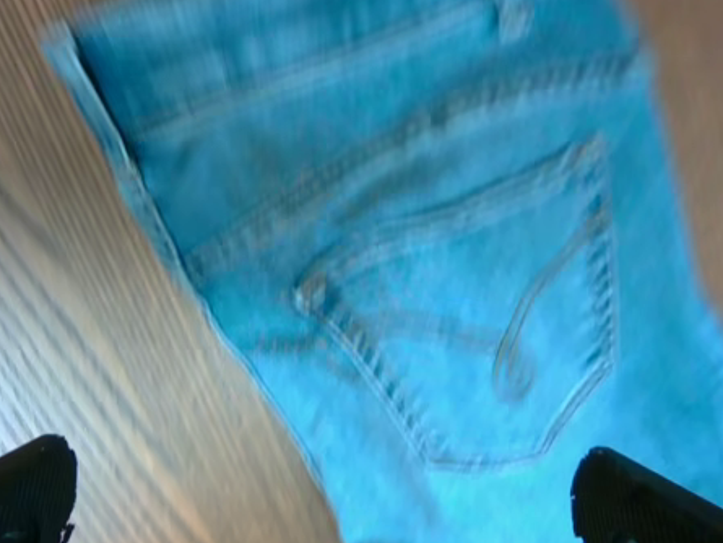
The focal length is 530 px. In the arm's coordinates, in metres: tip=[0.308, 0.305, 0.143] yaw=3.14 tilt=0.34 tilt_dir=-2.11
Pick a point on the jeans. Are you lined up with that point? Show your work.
Jeans: pixel (382, 145)
Going straight down, the gripper lands at: (268, 297)
Error right in the picture ≈ 0.053 m
Error up in the picture ≈ 0.069 m
Picture right, in the arm's axes = (cos(yaw), sin(yaw)) = (cos(3.14), sin(3.14)) = (-1.000, 0.002)
Picture up, in the arm's axes = (-sin(yaw), cos(yaw)) = (-0.002, -1.000)
Move = error right × picture right + error up × picture up = 0.053 × (-1.000, 0.002) + 0.069 × (-0.002, -1.000) = (-0.053, -0.069) m
Target = tip + move = (0.308, 0.305) + (-0.053, -0.069) = (0.255, 0.236) m
Length of the move = √((-0.053)² + (-0.069)²) = 0.087 m
Lined up (within 0.02 m)? 0.087 ≥ 0.02, so no
